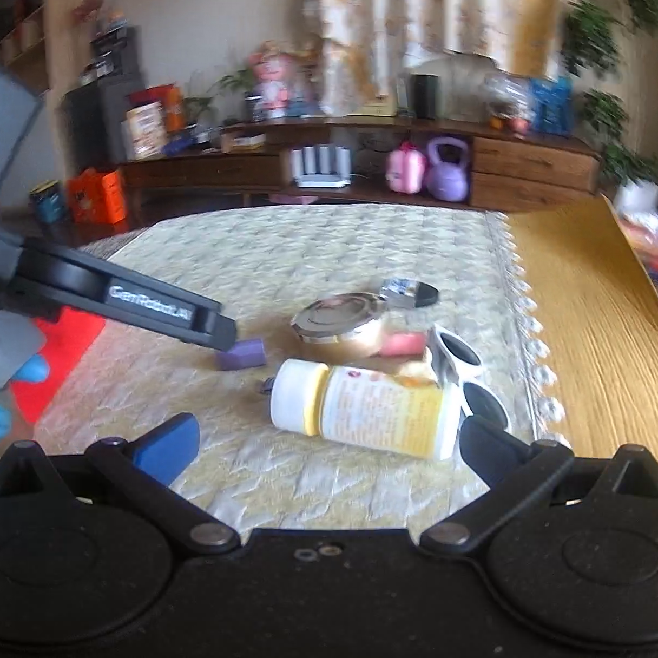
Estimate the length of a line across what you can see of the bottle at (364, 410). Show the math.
Real span: about 4.3 cm
Edge pixels: (358, 444), (372, 371)
Span in pixels = sqrt((372 - 358)^2 + (444 - 371)^2) = 74 px
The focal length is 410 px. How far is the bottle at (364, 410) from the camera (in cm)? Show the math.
Distance = focal length * real span / span in pixels = 410 * 4.3 / 74 = 23.8 cm
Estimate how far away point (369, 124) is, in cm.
151.8
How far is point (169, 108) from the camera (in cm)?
203.6
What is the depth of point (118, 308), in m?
0.133
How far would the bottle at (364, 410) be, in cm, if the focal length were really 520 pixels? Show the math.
Distance = focal length * real span / span in pixels = 520 * 4.3 / 74 = 30.2 cm
